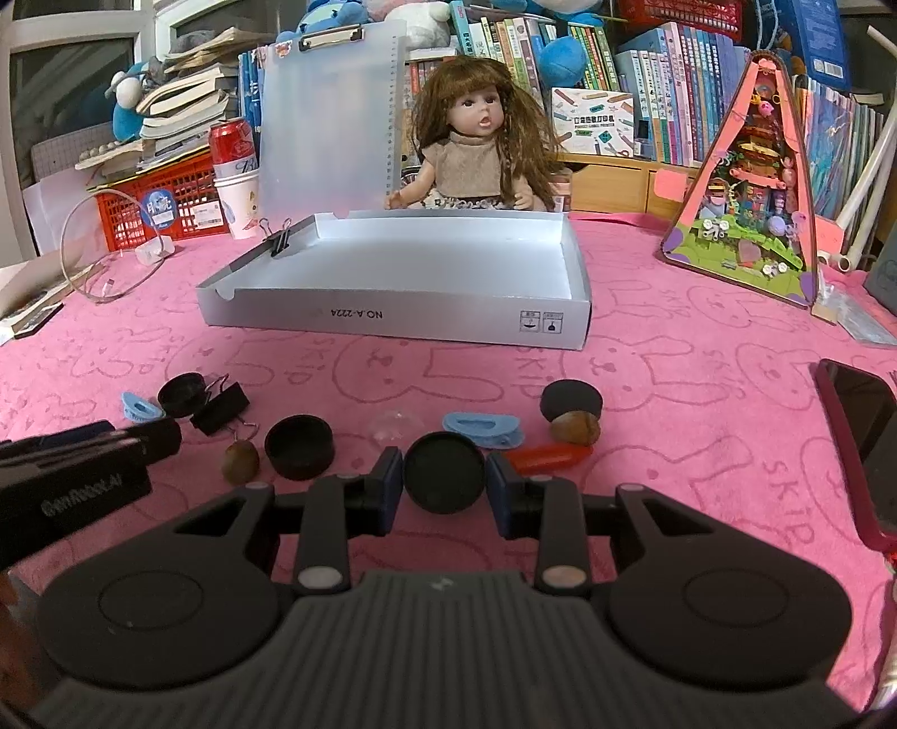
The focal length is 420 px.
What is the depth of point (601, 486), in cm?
17.1
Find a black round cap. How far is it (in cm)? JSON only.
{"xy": [444, 474], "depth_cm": 13.0}
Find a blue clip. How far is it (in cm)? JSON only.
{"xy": [482, 429], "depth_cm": 19.2}
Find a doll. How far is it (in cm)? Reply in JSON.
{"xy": [477, 152], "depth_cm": 46.3}
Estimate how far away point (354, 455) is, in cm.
19.4
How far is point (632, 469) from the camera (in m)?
0.177
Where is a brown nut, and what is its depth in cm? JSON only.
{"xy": [241, 461], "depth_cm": 17.3}
